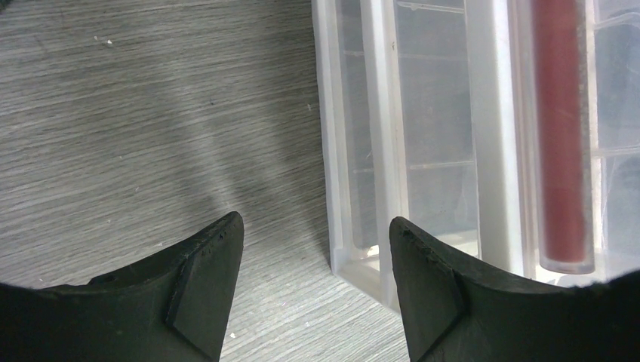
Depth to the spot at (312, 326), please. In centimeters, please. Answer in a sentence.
In this image, the depth of the spot at (312, 326) is roughly 22.2 centimeters.

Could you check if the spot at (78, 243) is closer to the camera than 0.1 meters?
no

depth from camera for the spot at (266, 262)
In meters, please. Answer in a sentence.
From where the picture was taken, the spot at (266, 262) is about 0.210 meters away.

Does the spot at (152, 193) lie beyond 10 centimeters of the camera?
yes

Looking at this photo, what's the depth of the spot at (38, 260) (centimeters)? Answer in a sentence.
From the viewpoint of this photo, the spot at (38, 260) is 16.8 centimeters away.

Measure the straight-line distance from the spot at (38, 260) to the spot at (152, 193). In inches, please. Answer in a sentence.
The straight-line distance between the spot at (38, 260) and the spot at (152, 193) is 2.5 inches.

